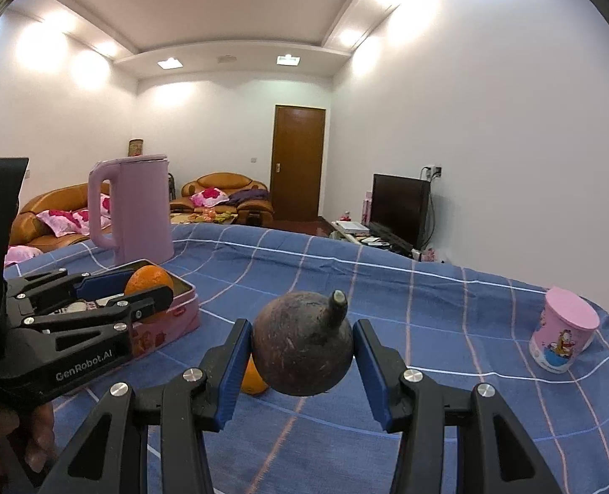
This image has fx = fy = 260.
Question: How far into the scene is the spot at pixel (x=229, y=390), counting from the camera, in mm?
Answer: Approximately 73 millimeters.

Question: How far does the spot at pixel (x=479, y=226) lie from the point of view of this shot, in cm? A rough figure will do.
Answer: Maybe 114 centimeters.

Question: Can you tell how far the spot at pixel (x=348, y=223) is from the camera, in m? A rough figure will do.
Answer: The camera is 2.38 meters from the spot at pixel (x=348, y=223).

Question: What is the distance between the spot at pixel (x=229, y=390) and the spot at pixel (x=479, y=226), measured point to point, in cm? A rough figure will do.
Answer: I'd say 145 centimeters.

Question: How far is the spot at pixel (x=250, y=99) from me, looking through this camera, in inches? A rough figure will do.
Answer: About 152 inches.

